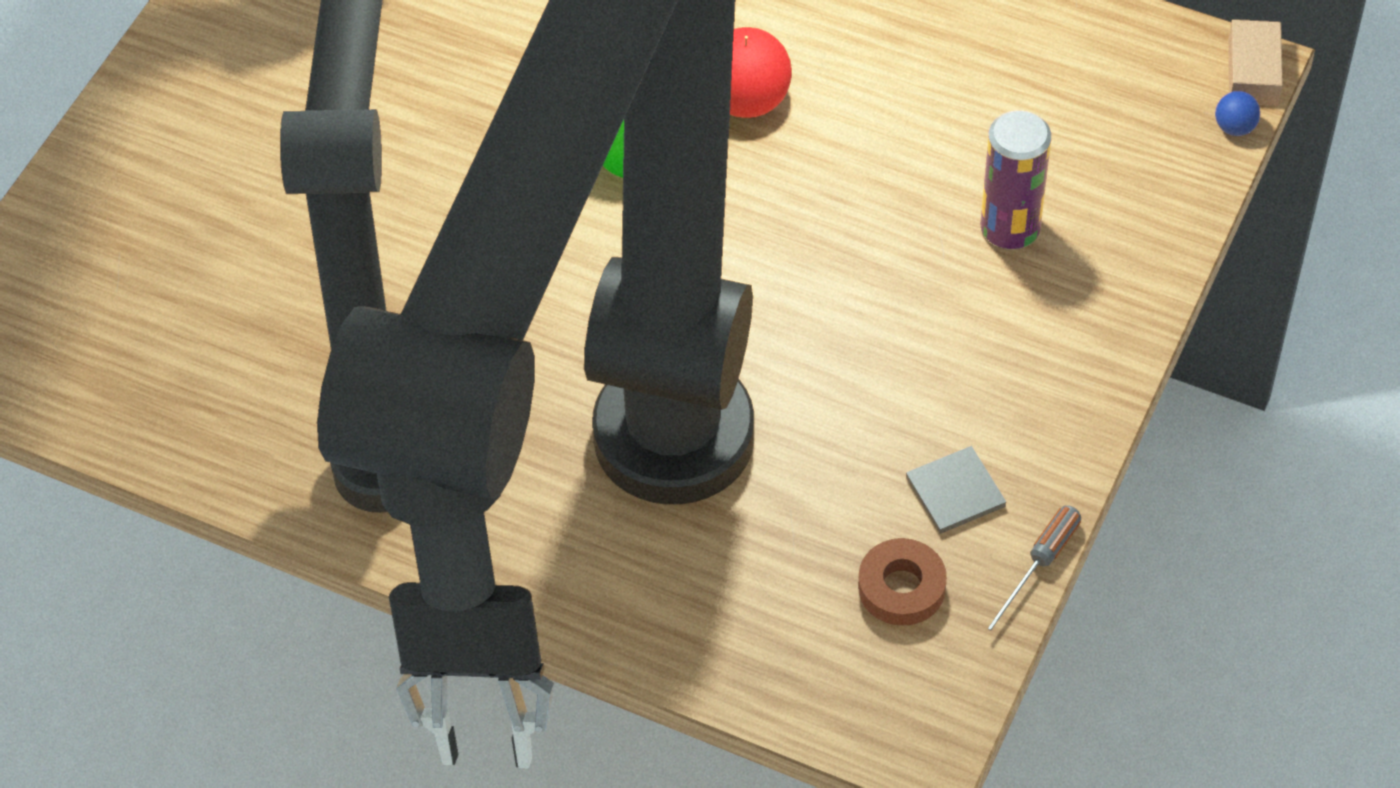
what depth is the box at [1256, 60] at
2.75 m
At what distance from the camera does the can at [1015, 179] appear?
2.58 m
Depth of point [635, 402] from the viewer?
2.47 m
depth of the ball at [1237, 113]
2.71 m
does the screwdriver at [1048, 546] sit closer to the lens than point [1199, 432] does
Yes
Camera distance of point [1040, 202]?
2.63 m
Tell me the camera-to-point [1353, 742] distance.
3.29 m
